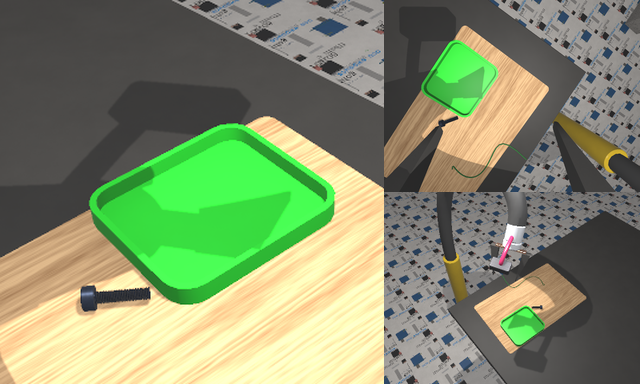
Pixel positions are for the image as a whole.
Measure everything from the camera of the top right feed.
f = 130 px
Prompt: Find the real distance, not the image one, between the bolt at x=446, y=121 and the tray at x=459, y=79. (in mm)
Response: 123mm

Prompt: Find the real distance, not the image one, between the spot at x=545, y=103 and the spot at x=581, y=95. (in mm)
Response: 990mm

Prompt: Find the real distance, not the image one, between the spot at x=475, y=9 and the spot at x=499, y=73. (in mm)
Response: 174mm

Prompt: Find the real distance, not the image one, between the spot at x=421, y=10 and the spot at x=567, y=31. (in mm)
Response: 1108mm

